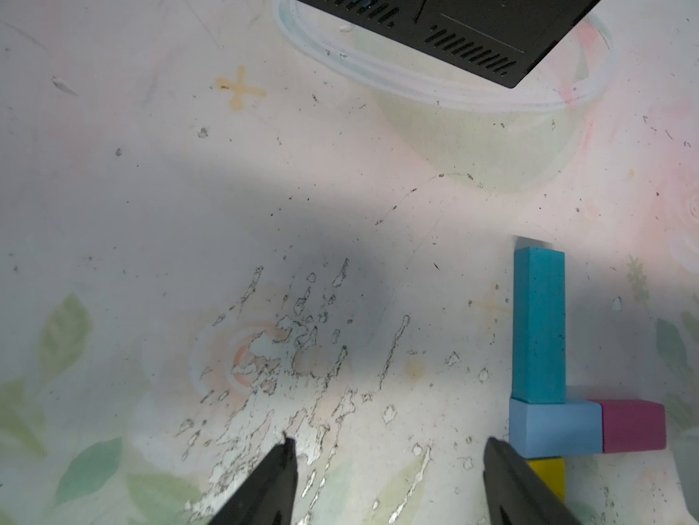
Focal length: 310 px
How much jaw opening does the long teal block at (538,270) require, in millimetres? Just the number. 31
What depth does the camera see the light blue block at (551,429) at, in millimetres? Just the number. 180
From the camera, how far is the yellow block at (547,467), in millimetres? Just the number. 179
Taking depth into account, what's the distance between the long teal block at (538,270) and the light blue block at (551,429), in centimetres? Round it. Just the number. 9
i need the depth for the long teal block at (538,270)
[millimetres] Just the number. 192
